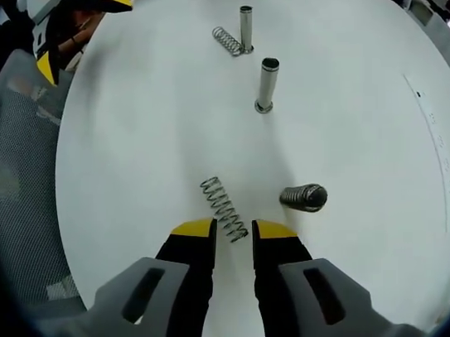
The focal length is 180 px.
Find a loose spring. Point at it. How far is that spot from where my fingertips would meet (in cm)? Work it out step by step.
Where the fingertips would meet: at (236, 225), depth ≈ 12.5 cm
Loose spring: at (220, 204), depth ≈ 13.4 cm
Forward = object depth - fingertip depth = 13.4 - 12.5 = 0.9 cm
Right of the fingertips ≈ -1.3 cm
Down from the fingertips ≈ -1.5 cm
Straight-line distance = √(forward² + right² + down²) = √(0.9² + (-1.3)² + (-1.5)²) = 2.2 cm
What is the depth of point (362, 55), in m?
0.178
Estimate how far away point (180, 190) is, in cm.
13.9
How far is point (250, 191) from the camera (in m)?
0.135
